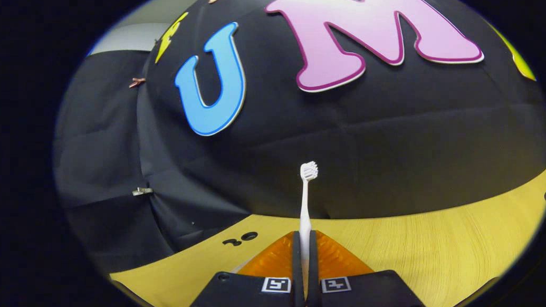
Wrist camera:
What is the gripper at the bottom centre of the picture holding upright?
A white toothbrush.
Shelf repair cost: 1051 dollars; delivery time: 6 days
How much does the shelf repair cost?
1051 dollars.
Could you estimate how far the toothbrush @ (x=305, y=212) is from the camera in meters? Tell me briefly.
About 0.153 meters from the camera.
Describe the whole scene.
A gripper with orange fingers holds a white toothbrush over a light wood-patterned surface. Behind it hangs a black cloth decorated with large colourful letters, including a blue one and a pink one. The view is rounded and dark at the corners, as if taken through a wide-angle lens.
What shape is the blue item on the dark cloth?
It is shaped like a letter U.
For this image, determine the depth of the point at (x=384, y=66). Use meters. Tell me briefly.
The point at (x=384, y=66) sits about 0.193 meters away.
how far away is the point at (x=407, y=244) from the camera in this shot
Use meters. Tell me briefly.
It's 0.183 meters away.
